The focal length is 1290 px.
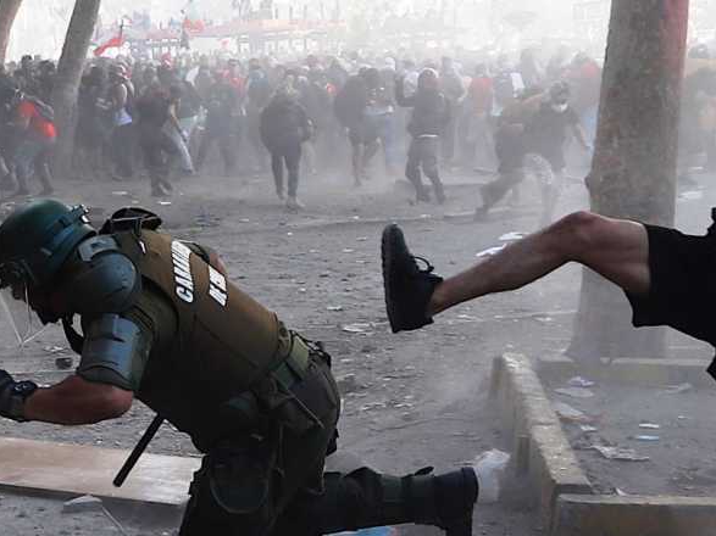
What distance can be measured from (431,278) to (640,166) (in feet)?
10.7

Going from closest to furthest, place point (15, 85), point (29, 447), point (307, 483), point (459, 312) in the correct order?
point (307, 483)
point (29, 447)
point (459, 312)
point (15, 85)

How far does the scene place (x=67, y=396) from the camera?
9.43ft

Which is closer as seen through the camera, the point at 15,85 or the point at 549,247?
the point at 549,247

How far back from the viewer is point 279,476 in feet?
11.0

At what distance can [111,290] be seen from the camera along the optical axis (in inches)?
115

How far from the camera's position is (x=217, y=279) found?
3.35 m

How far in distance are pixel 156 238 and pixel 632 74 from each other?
12.7ft

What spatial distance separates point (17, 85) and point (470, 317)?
1130 cm

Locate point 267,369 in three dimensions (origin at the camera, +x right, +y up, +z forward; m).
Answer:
(-0.23, -0.26, 3.30)

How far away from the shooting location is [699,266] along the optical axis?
3.43 m

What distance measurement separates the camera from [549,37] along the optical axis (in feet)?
190

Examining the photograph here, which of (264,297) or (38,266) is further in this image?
(264,297)

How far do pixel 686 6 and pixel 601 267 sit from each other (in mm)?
3511

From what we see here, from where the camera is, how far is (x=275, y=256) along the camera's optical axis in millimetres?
11874

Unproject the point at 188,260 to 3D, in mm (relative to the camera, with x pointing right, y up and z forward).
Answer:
(-424, 20, 3297)

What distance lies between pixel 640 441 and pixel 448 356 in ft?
7.09

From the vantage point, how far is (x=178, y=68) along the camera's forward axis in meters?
26.1

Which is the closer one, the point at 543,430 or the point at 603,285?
the point at 543,430

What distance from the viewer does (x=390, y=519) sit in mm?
3655

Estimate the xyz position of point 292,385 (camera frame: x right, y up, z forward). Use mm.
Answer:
(-168, -303, 3353)

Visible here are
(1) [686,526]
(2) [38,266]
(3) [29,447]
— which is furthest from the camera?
(3) [29,447]

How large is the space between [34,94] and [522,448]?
15.5 m
